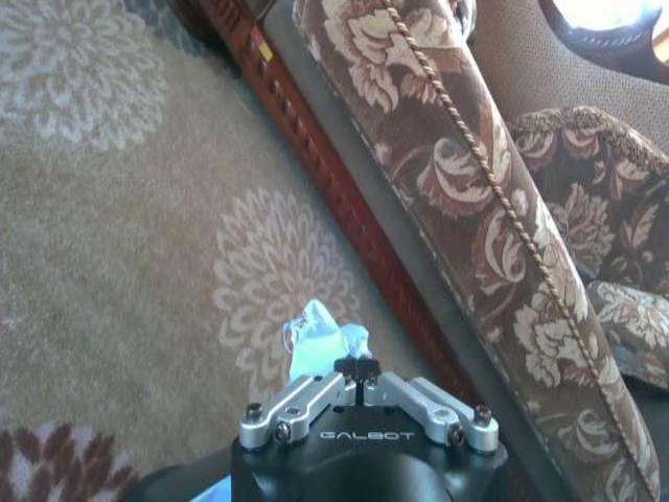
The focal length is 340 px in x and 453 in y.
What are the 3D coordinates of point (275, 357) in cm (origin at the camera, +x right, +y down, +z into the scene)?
(-12.6, 15.0, 66.4)

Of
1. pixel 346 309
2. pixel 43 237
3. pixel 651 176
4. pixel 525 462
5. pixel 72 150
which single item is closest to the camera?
pixel 43 237

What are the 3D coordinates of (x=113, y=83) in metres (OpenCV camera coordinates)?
(-0.399, -0.226, 0.594)

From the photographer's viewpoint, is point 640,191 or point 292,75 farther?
point 640,191

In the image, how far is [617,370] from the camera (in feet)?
2.695

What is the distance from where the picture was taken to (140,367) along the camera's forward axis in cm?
48.4

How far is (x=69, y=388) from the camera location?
418mm

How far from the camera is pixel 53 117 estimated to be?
0.500 metres

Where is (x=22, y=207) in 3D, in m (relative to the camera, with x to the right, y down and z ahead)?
(-0.411, -0.046, 0.437)

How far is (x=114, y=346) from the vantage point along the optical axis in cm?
46.9

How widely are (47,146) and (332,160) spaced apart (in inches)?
19.92

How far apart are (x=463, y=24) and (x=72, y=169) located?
0.996 meters

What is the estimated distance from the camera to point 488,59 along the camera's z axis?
4.105 feet

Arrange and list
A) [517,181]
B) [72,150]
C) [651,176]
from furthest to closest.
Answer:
[651,176], [517,181], [72,150]

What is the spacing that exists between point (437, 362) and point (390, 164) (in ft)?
1.534

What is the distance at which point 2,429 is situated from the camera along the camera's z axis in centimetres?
36.5

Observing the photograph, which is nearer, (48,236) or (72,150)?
(48,236)

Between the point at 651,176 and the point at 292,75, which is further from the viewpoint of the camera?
the point at 651,176

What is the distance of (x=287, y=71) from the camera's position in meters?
0.739

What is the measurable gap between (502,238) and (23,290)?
0.762m

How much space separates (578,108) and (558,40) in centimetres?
29.8

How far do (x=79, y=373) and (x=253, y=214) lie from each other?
1.284 ft

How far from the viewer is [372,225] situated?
0.829m
